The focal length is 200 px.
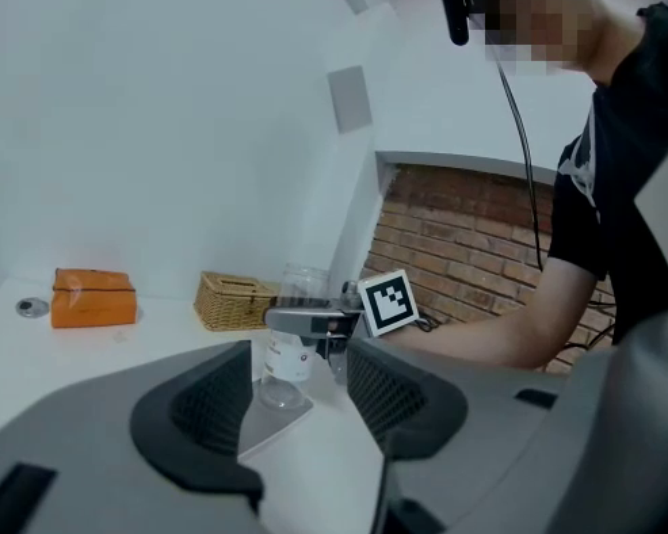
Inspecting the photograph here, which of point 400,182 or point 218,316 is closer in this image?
point 218,316

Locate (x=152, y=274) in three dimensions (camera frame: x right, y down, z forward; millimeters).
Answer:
(-429, 28, 376)

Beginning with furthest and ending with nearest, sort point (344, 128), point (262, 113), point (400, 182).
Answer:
point (400, 182) > point (344, 128) > point (262, 113)

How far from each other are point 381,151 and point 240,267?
0.631m

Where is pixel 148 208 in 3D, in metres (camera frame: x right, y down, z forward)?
(-0.402, -0.123, 0.324)

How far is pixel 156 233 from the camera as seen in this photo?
0.358 meters

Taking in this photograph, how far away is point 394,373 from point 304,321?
178mm

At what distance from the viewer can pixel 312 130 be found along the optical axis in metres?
0.610

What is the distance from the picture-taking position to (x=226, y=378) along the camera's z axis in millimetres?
69

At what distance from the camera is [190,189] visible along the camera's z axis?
388 millimetres

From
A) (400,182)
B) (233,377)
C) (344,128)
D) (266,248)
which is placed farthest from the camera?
(400,182)

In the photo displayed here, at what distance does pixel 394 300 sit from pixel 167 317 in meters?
0.454

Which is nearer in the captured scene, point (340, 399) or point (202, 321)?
point (340, 399)

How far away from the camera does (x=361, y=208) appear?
723 millimetres

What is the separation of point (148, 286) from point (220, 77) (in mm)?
552

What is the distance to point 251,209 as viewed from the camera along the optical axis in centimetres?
54.1

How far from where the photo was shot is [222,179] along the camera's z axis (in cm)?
44.4

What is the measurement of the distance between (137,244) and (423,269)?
846 millimetres

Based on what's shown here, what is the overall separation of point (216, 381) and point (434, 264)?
74.7 cm

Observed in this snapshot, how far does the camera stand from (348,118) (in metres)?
0.655

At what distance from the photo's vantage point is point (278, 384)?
263mm

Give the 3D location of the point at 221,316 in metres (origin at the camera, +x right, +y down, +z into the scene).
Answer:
(-0.245, 0.115, 0.407)

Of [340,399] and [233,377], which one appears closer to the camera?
[233,377]
